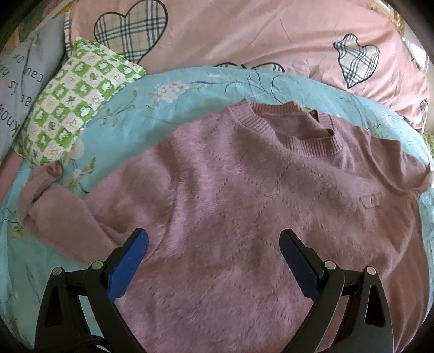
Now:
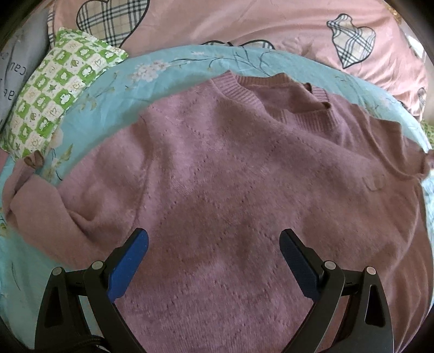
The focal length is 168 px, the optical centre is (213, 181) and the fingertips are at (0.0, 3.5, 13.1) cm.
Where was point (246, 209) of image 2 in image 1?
[259, 226]
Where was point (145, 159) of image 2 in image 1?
[172, 180]
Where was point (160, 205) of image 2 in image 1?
[187, 221]
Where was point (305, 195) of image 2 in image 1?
[308, 213]
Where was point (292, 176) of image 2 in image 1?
[297, 197]
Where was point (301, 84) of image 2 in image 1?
[308, 113]
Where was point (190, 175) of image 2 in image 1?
[212, 196]
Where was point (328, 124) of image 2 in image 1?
[331, 149]
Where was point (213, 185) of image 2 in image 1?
[232, 205]
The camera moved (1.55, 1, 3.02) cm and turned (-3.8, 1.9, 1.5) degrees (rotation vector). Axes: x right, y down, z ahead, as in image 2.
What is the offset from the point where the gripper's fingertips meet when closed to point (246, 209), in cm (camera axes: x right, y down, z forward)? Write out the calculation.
Same point in image 1: (259, 226)
Lens distortion: small
Corrected for the turn = (259, 226) rotated by (3.8, -1.9, -1.5) degrees = (253, 213)
Parallax in x = 253 - 246 = 7 px, too small to triangulate
Estimated depth ~ 14.3 cm
Right of the camera = (x - centre x) * depth / focal length = (246 - 213) * 14.3 / 168 = 2.8 cm
Down from the camera = (y - centre y) * depth / focal length = (209 - 181) * 14.3 / 168 = 2.4 cm
Offset = (right, down, depth) - fingertips = (2.8, 2.4, 14.3) - (0.0, 3.5, 13.1) = (2.8, -1.1, 1.2) cm
Between the fingers? maybe
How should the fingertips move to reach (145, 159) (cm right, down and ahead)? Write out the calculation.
Same point in image 1: (172, 180)
Lens distortion: too large to triangulate
Estimated depth ~ 16.3 cm
Right of the camera ~ -7.1 cm
Down from the camera ~ -2.3 cm
Offset = (right, down, depth) - fingertips = (-7.1, -2.3, 16.3) - (0.0, 3.5, 13.1) = (-7.1, -5.8, 3.2) cm
Between the fingers? no
